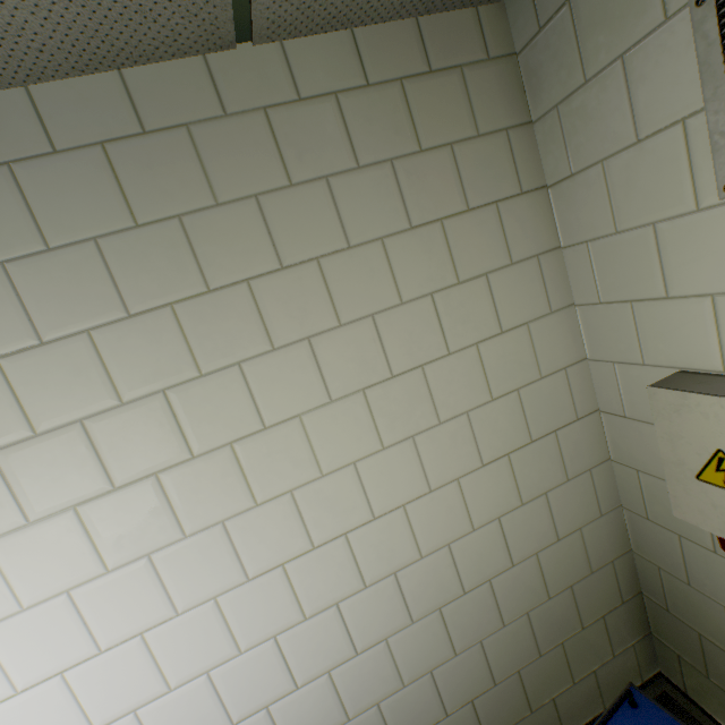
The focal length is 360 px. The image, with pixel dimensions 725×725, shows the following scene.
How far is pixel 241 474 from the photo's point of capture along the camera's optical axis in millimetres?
1270

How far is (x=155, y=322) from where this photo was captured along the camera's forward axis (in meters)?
1.16

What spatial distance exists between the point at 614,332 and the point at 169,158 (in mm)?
1705

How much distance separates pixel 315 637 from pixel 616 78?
217 centimetres

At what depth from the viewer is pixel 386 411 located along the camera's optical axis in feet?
4.55

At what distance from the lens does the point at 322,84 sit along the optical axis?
122 cm

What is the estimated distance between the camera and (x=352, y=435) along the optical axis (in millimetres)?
1360

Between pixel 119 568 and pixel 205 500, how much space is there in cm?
34

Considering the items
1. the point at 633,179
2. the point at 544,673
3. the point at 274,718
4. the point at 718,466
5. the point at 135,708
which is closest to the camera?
the point at 718,466

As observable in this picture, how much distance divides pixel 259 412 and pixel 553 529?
4.61ft

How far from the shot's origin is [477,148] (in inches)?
54.6

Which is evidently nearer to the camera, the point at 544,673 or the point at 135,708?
the point at 135,708

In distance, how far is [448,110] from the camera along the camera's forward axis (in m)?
1.34

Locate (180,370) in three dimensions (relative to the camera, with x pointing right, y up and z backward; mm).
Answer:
(-597, -28, -1190)

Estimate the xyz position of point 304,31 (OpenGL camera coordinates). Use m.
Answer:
(-0.19, 1.07, -1.17)

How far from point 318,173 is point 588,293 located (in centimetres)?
116

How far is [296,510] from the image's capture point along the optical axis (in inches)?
52.4

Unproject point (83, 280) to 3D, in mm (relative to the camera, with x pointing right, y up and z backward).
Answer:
(-847, 249, -1100)

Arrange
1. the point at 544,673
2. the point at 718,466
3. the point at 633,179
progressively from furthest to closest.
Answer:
the point at 544,673
the point at 633,179
the point at 718,466

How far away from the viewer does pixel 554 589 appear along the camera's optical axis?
1.67 meters

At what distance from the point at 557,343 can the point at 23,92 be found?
200cm

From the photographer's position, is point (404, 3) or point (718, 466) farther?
point (404, 3)

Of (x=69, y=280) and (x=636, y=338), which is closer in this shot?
(x=69, y=280)
